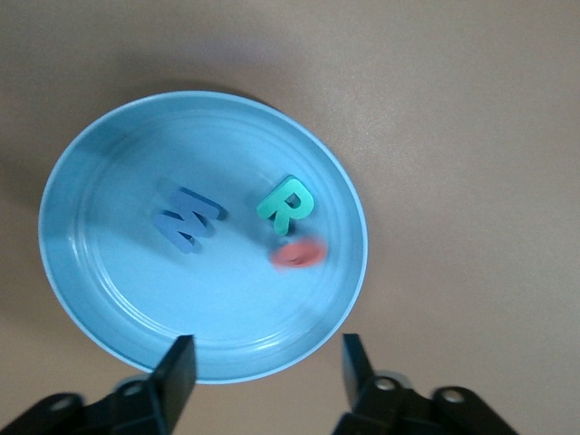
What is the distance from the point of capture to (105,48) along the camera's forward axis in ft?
0.632

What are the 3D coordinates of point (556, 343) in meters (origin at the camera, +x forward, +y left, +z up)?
(0.289, -0.220, -0.104)

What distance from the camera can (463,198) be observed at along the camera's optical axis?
0.780ft

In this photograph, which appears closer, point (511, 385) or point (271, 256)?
point (271, 256)

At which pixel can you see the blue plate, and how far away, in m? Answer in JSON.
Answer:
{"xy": [91, 299], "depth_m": 0.229}

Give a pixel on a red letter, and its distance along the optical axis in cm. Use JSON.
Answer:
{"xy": [300, 254], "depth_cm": 23.5}

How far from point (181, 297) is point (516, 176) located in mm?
244

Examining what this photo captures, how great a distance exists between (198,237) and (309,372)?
14.4 cm

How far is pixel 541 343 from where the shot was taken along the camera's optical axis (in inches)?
11.32

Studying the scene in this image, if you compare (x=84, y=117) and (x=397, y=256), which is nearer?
(x=84, y=117)

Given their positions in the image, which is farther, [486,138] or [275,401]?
[275,401]

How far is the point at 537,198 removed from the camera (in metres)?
0.241

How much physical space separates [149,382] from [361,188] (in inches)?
6.54

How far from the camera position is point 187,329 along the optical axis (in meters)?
0.253

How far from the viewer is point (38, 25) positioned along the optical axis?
0.187 m

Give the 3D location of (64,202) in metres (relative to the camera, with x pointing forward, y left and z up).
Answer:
(0.203, 0.133, 0.010)

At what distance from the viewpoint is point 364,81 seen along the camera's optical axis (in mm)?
208

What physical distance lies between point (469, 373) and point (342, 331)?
0.123 metres

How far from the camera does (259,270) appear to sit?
0.795ft
